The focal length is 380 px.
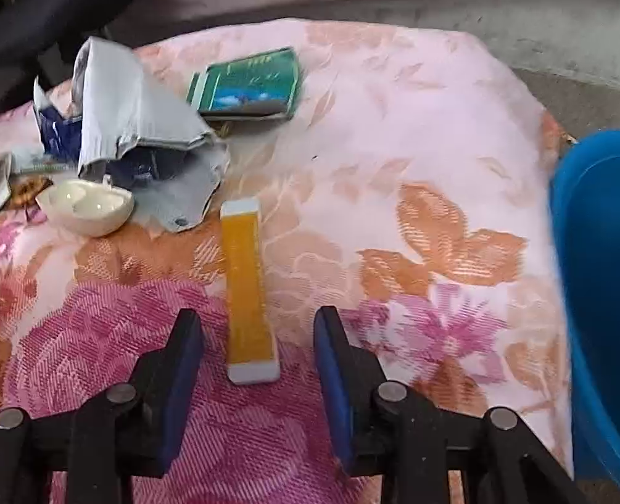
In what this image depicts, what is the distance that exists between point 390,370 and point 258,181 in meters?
0.10

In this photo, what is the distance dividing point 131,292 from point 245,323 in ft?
0.15

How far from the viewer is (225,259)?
0.455 ft

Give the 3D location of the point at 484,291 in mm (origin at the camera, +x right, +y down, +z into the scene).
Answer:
(62, 15, 124)

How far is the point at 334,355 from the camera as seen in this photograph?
9.6 cm

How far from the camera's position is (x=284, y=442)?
101 mm

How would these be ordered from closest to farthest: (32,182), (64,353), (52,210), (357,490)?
(357,490), (64,353), (52,210), (32,182)

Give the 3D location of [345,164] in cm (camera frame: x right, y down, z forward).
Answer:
(1.7, -4.0, 17.3)

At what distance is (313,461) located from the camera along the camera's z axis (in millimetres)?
97

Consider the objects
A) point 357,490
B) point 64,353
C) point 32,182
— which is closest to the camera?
point 357,490

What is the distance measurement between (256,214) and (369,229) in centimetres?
4.6

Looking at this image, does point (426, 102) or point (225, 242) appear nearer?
point (225, 242)

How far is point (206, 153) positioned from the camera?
151 mm

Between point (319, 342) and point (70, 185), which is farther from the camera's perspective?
point (70, 185)

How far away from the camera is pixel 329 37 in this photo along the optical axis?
24.1 cm

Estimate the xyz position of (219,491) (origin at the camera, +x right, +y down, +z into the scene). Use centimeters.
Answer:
(-2.4, 7.1, 9.3)

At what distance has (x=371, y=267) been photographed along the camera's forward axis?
0.442 ft

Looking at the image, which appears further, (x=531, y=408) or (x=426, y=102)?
(x=426, y=102)

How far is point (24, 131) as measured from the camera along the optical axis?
217 millimetres

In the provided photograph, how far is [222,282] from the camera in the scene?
133 millimetres

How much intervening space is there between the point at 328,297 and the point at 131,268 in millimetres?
76

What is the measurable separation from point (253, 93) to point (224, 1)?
881 mm

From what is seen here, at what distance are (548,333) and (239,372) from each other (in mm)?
112
